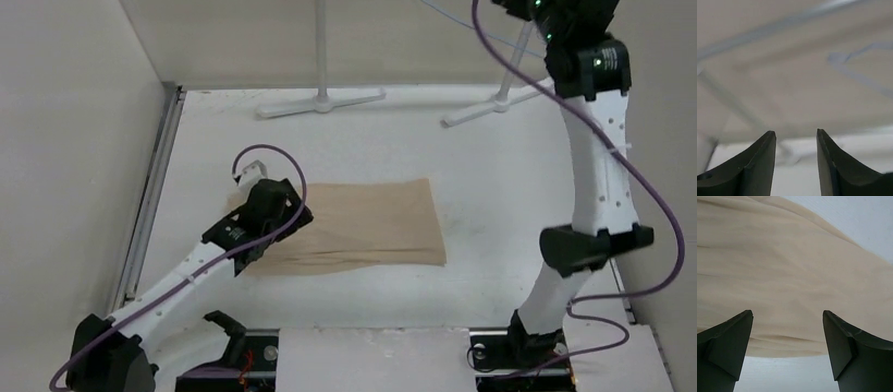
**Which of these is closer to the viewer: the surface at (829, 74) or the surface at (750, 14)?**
the surface at (750, 14)

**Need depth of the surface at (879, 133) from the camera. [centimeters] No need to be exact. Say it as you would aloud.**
sixty-six centimetres

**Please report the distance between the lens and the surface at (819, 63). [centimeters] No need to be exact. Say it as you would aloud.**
fifty centimetres

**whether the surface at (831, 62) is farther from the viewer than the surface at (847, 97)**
no

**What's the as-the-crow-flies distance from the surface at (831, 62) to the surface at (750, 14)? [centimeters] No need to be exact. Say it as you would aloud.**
twenty centimetres

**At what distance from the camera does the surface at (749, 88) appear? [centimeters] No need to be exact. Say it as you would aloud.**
sixty-one centimetres

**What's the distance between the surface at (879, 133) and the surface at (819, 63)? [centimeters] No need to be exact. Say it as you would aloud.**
thirty-two centimetres

